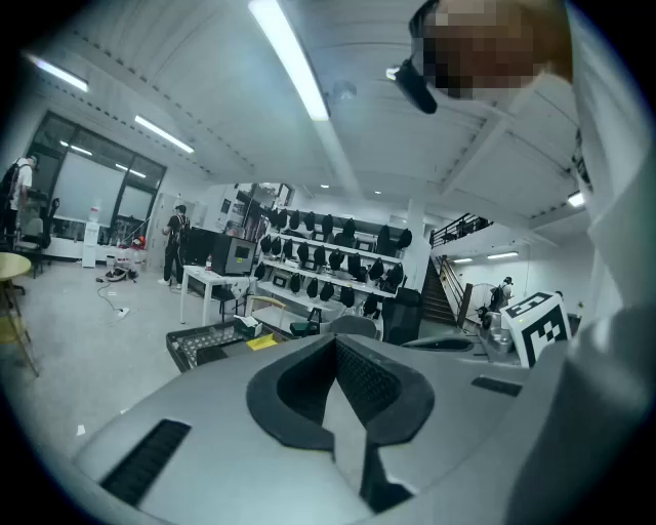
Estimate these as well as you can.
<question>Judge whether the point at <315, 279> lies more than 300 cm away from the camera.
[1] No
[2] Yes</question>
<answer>1</answer>
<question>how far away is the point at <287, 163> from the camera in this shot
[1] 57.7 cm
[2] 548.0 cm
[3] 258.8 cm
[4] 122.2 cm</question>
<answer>3</answer>
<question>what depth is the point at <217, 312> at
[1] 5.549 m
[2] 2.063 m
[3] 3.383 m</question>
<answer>2</answer>
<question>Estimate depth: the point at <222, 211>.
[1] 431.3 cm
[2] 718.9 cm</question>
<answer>1</answer>
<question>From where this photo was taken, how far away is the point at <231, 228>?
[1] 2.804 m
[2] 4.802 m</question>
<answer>2</answer>
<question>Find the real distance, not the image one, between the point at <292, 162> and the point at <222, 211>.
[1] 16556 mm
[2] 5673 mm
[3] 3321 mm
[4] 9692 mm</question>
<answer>3</answer>
